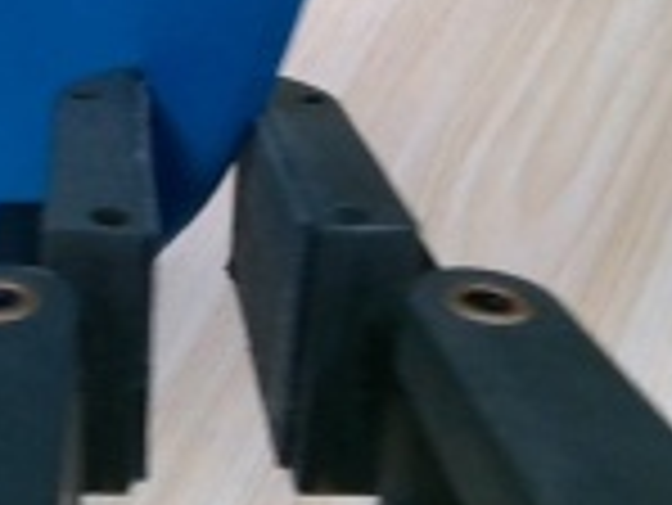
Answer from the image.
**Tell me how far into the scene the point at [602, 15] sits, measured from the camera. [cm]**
24.4

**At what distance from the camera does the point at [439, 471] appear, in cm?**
7.8

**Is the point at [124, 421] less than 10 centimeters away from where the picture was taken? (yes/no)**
Yes

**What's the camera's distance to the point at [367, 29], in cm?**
23.1

